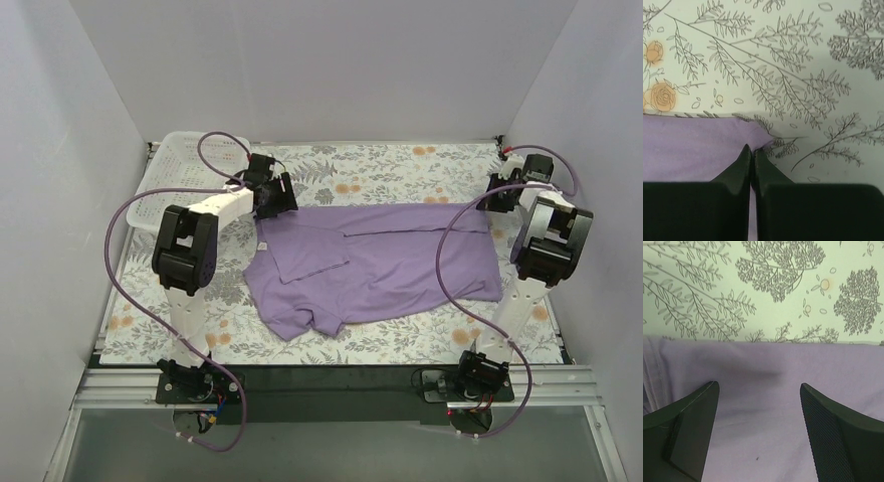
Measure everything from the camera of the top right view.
Which object, the spot at (855,96) or the t-shirt at (660,136), has more distance to the camera?
t-shirt at (660,136)
Which sits closer to the camera, the spot at (643,18) or the spot at (867,216), in this frame?
spot at (867,216)
Looking at this photo, what's the depth of the spot at (846,137) in mm? Number only.
143
